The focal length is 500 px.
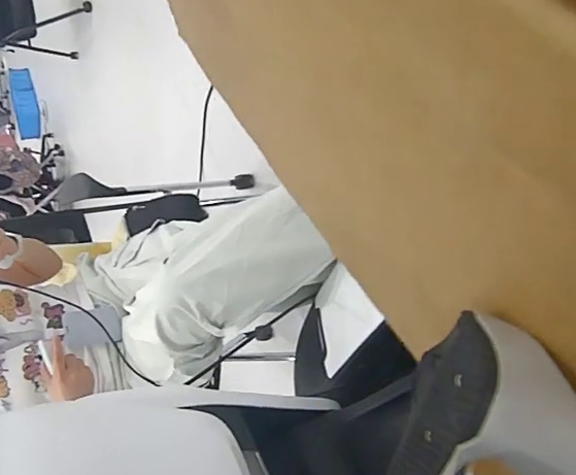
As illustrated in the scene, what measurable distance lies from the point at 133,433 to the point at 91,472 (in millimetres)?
44

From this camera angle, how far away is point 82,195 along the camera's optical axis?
3.338ft

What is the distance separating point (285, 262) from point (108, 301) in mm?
427

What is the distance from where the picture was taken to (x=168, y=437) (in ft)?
1.114

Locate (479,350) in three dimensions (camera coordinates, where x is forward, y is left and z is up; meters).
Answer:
(0.091, -0.034, -0.020)

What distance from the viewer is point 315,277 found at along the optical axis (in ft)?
2.632

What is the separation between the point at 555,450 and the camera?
77 mm

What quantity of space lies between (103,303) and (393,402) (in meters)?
0.604

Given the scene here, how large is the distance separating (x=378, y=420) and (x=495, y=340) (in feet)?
2.004

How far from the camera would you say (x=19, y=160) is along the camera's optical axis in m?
3.813

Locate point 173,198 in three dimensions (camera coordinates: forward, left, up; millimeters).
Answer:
(1069, 257, 85)

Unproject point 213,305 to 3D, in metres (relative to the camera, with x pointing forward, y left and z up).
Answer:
(0.720, 0.116, -0.100)

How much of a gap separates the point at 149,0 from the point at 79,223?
1.268 meters

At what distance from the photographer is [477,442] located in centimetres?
7.8

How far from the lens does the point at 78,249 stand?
1.173 meters

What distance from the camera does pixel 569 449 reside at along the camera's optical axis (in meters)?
0.078

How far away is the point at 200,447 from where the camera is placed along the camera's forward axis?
346 millimetres
